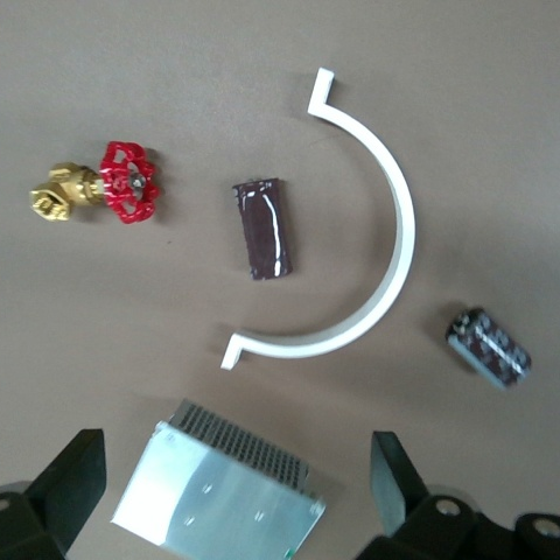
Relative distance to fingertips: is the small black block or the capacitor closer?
capacitor
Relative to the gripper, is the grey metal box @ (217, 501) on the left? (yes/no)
yes
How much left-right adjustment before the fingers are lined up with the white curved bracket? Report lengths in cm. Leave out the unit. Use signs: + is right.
+9.6
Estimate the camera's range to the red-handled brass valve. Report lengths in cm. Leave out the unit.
26.4
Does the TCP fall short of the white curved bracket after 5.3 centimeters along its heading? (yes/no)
yes
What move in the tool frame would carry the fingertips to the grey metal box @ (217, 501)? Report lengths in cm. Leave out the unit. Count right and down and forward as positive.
(-2.5, +10.5, +14.7)
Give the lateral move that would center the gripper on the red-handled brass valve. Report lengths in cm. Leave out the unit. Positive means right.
-8.1
